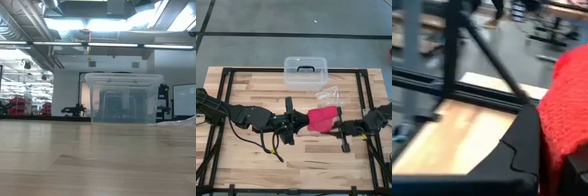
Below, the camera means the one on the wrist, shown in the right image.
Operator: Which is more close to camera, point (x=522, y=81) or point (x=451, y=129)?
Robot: point (x=451, y=129)
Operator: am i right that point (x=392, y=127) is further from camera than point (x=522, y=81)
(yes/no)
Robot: No
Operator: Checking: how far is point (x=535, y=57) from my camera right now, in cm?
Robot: 310
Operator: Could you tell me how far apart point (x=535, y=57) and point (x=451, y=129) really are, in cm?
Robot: 259
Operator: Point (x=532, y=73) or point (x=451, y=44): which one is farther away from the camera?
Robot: point (x=532, y=73)
